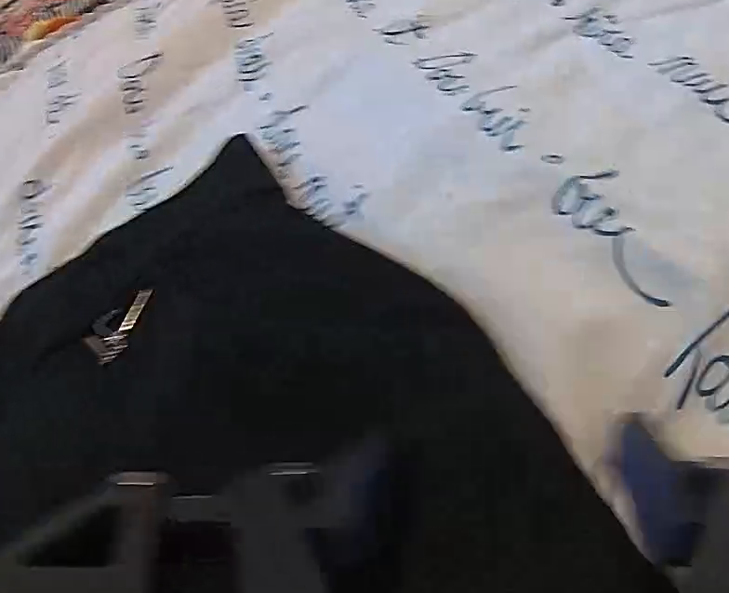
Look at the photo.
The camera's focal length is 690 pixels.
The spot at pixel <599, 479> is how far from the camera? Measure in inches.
4.6
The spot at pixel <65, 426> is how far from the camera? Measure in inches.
7.1
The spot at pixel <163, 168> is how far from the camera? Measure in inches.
10.5
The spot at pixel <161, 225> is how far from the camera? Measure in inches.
9.4
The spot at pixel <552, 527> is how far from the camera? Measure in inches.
4.5
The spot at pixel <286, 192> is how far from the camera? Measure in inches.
8.8
